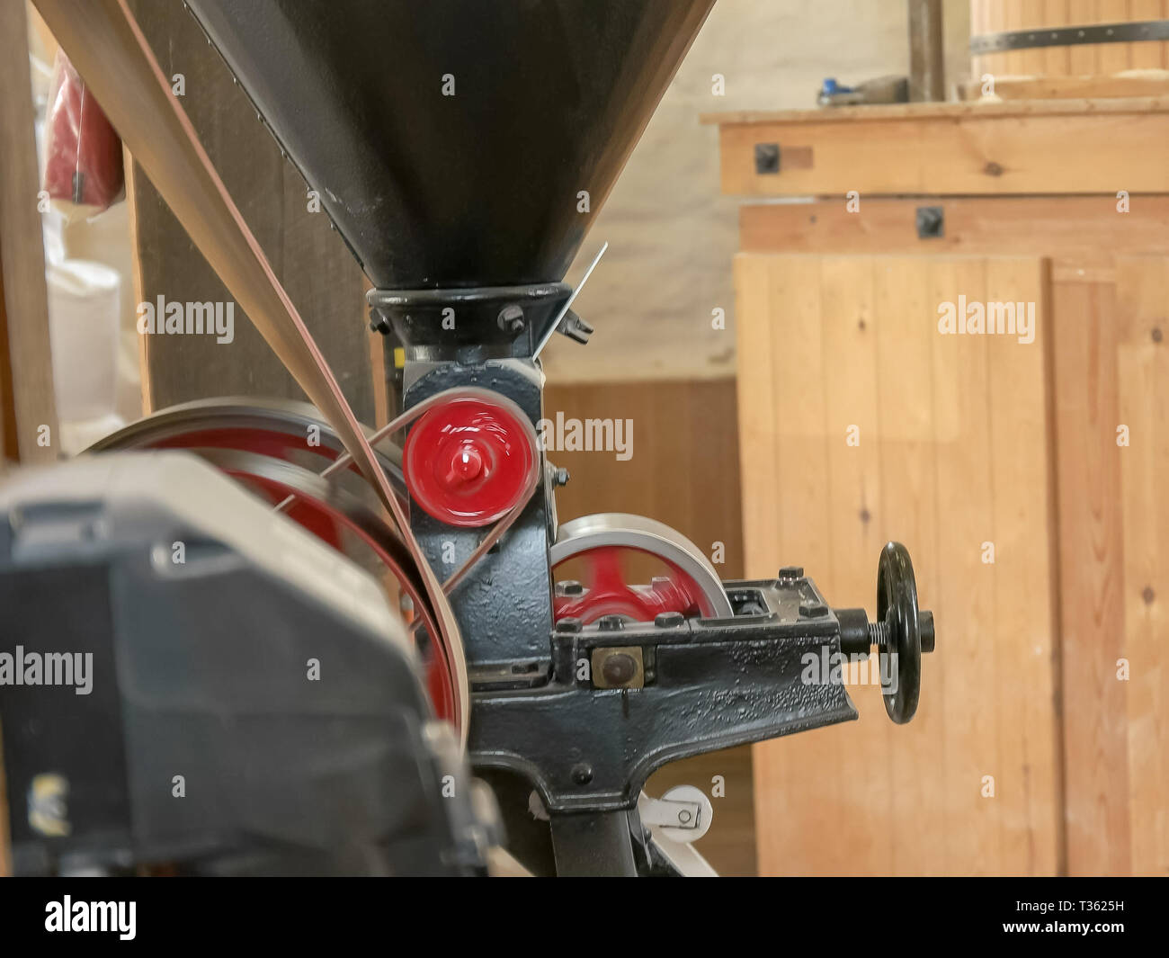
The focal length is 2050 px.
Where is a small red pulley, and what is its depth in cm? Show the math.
Location: (470, 460)
Opposite edges: (410, 494), (530, 425)
Size in the image = √((530 − 410)² + (494 − 425)²) = 138 px
Actual size ≈ 13.2 cm
Distance = focal length × actual size ÷ size in the image = 2050 × 13.2 ÷ 138 = 196.1 cm
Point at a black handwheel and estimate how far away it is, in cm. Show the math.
Location: (901, 631)
Opposite edges: (895, 543), (906, 720)
Size in the image = √((906 − 895)² + (720 − 543)²) = 177 px
Actual size ≈ 17.7 cm
Distance = focal length × actual size ÷ size in the image = 2050 × 17.7 ÷ 177 = 205.0 cm
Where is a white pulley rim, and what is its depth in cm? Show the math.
Location: (646, 543)
Opposite edges: (566, 522), (720, 580)
Size in the image = √((720 − 566)² + (580 − 522)²) = 165 px
Actual size ≈ 16.5 cm
Distance = focal length × actual size ÷ size in the image = 2050 × 16.5 ÷ 165 = 205.0 cm
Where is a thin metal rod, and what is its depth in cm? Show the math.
Location: (571, 299)
Opposite edges: (533, 358), (608, 241)
Size in the image = √((608 − 533)² + (358 − 241)²) = 139 px
Actual size ≈ 14.0 cm
Distance = focal length × actual size ÷ size in the image = 2050 × 14.0 ÷ 139 = 206.5 cm
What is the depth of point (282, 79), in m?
1.868
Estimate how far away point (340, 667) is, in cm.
123.9
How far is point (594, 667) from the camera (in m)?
1.979
